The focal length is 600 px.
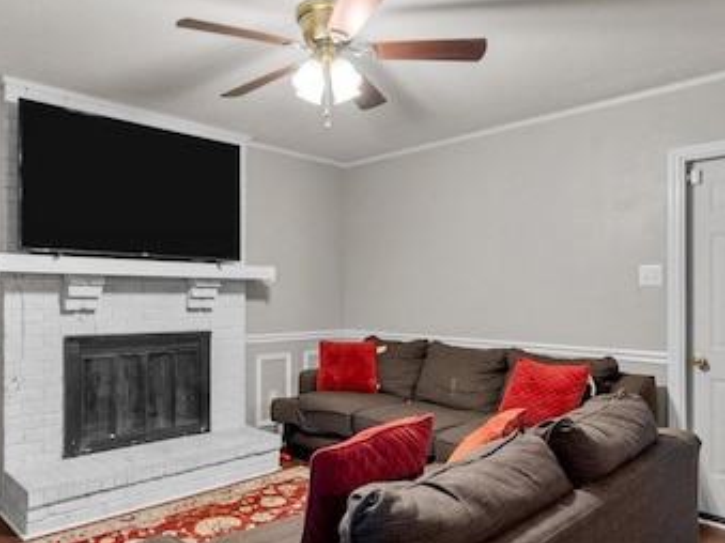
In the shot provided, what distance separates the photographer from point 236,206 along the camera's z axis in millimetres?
4426

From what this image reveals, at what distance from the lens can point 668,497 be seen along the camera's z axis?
182cm

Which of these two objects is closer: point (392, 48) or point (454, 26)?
point (392, 48)

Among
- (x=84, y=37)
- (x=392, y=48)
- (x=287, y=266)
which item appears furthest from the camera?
(x=287, y=266)

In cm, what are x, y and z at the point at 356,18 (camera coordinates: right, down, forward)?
(-3, -88, 213)

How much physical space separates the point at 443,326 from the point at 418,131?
1.48m

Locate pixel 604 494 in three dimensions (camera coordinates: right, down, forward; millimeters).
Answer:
(569, 538, 1472)

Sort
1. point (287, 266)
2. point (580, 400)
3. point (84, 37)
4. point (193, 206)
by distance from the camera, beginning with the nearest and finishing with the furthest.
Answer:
point (84, 37) → point (580, 400) → point (193, 206) → point (287, 266)

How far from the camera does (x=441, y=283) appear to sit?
187 inches

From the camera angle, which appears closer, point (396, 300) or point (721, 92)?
point (721, 92)

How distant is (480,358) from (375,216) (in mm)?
1661

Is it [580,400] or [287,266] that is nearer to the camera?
[580,400]

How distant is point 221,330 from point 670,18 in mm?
3195

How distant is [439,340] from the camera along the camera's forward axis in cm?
469

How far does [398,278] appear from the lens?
504cm

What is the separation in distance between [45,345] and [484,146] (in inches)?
130

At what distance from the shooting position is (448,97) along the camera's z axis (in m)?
3.76

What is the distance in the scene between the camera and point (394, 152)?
5093mm

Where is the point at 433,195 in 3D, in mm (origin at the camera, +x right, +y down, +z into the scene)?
(529, -589, 4841)

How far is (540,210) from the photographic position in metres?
4.25

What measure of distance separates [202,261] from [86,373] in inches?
43.5

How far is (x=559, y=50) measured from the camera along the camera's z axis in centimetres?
315

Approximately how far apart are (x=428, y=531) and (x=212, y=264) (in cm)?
345
